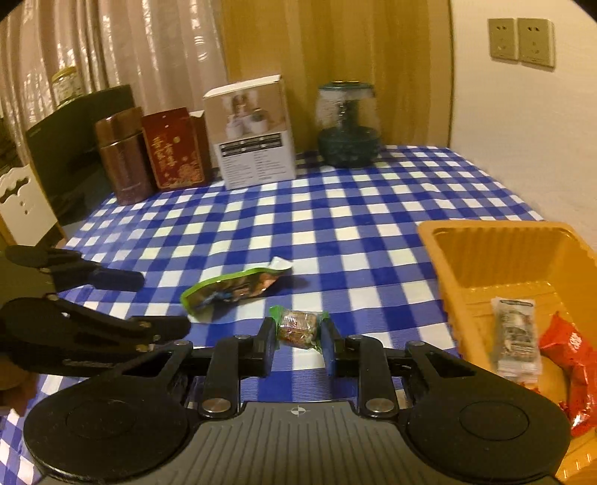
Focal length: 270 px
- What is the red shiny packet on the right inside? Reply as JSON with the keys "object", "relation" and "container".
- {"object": "red shiny packet", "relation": "in", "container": "yellow-orange tray"}
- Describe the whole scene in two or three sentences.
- A black robotic gripper holds a small wrapped item above a table with a checked cloth, and another black gripper reaches in from the left. A green packet lies on the table, and a yellow-orange tray with a few wrapped items is on the right. Boxes, a brown metallic container and a dark glass-like jar stand at the back, near a curtain and a wooden panel.
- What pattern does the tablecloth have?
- Blue and white checks
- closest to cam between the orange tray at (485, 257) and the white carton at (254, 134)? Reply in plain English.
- The orange tray is closer.
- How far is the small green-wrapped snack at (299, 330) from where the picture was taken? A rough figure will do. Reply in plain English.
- Looks like 14cm.
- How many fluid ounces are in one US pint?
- 16 fluid ounces
